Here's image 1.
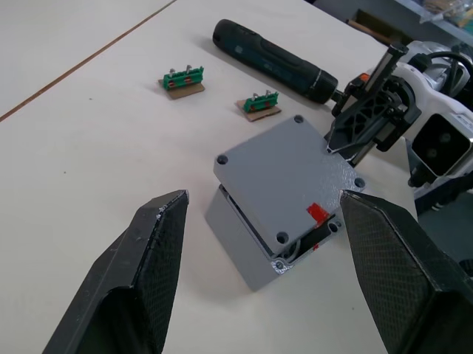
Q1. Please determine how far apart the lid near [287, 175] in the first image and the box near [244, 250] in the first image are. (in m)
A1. Around 0.057 metres.

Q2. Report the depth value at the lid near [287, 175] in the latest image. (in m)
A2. Around 0.186 metres.

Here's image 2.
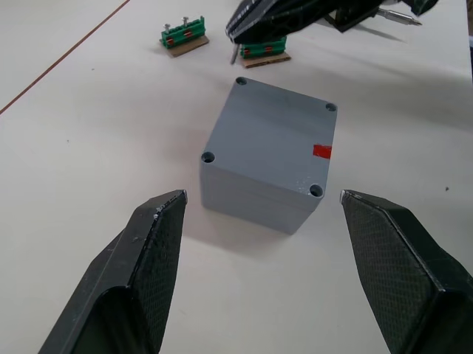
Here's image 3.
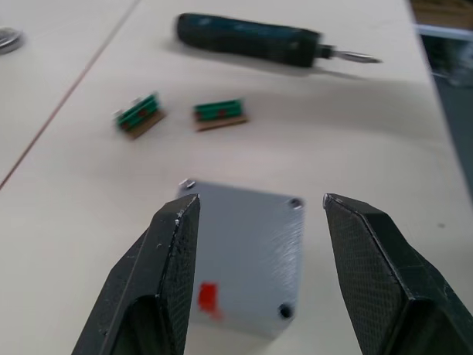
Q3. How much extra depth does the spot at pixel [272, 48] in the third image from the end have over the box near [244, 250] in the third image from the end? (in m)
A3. Around 0.162 metres.

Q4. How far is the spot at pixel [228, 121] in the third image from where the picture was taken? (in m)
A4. Around 0.290 metres.

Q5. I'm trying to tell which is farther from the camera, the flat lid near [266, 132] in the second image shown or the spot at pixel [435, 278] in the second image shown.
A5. The flat lid near [266, 132] in the second image shown.

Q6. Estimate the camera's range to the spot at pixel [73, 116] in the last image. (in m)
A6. Around 0.300 metres.

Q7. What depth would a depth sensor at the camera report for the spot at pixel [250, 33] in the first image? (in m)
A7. Around 0.359 metres.

